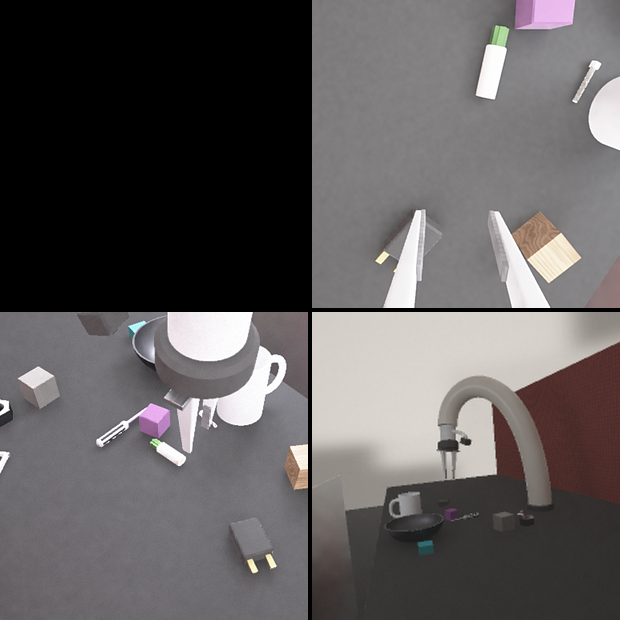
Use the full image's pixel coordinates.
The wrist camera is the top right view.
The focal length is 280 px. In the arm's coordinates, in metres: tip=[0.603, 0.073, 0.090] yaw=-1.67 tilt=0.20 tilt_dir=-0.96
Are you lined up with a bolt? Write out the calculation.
Bolt: at (586, 80)
Spot straight below the gripper: (429, 150)
Offset right in the picture ≈ 0.142 m
Offset up in the picture ≈ 0.064 m
Picture right, in the arm's axes = (cos(yaw), sin(yaw)) = (cos(-1.67), sin(-1.67)) = (-0.099, -0.995)
Picture up, in the arm's axes = (-sin(yaw), cos(yaw)) = (0.995, -0.099)
Move = offset right × picture right + offset up × picture up = 0.142 × (-0.099, -0.995) + 0.064 × (0.995, -0.099) = (0.050, -0.148) m
Target = tip + move = (0.603, 0.073) + (0.050, -0.148) = (0.653, -0.075) m
Distance to move = √(0.050² + (-0.148)²) = 0.156 m
Lined up (within 0.02 m)? 0.156 ≥ 0.02, so no
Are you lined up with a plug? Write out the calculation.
Plug: at (493, 63)
Spot straight below the gripper: (429, 150)
Offset right in the picture ≈ 0.051 m
Offset up in the picture ≈ 0.077 m
Picture right, in the arm's axes = (cos(yaw), sin(yaw)) = (cos(-1.67), sin(-1.67)) = (-0.099, -0.995)
Picture up, in the arm's axes = (-sin(yaw), cos(yaw)) = (0.995, -0.099)
Move = offset right × picture right + offset up × picture up = 0.051 × (-0.099, -0.995) + 0.077 × (0.995, -0.099) = (0.072, -0.058) m
Target = tip + move = (0.603, 0.073) + (0.072, -0.058) = (0.675, 0.015) m
Distance to move = √(0.072² + (-0.058)²) = 0.092 m
Lined up (within 0.02 m)? 0.092 ≥ 0.02, so no
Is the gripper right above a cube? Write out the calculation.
Cube: at (545, 247)
Spot straight below the gripper: (429, 150)
Offset right in the picture ≈ 0.105 m
Offset up in the picture ≈ -0.085 m
Picture right, in the arm's axes = (cos(yaw), sin(yaw)) = (cos(-1.67), sin(-1.67)) = (-0.099, -0.995)
Picture up, in the arm's axes = (-sin(yaw), cos(yaw)) = (0.995, -0.099)
Move = offset right × picture right + offset up × picture up = 0.105 × (-0.099, -0.995) + (-0.085) × (0.995, -0.099) = (-0.095, -0.096) m
Target = tip + move = (0.603, 0.073) + (-0.095, -0.096) = (0.508, -0.023) m
Distance to move = √((-0.095)² + (-0.096)²) = 0.135 m
Lined up (within 0.02 m)? 0.135 ≥ 0.02, so no
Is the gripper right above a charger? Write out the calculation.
Charger: at (400, 235)
Spot straight below the gripper: (429, 150)
Offset right in the picture ≈ -0.028 m
Offset up in the picture ≈ -0.076 m
Picture right, in the arm's axes = (cos(yaw), sin(yaw)) = (cos(-1.67), sin(-1.67)) = (-0.099, -0.995)
Picture up, in the arm's axes = (-sin(yaw), cos(yaw)) = (0.995, -0.099)
Move = offset right × picture right + offset up × picture up = -0.028 × (-0.099, -0.995) + (-0.076) × (0.995, -0.099) = (-0.073, 0.035) m
Target = tip + move = (0.603, 0.073) + (-0.073, 0.035) = (0.530, 0.108) m
Distance to move = √((-0.073)² + 0.035²) = 0.081 m
Lined up (within 0.02 m)? 0.081 ≥ 0.02, so no
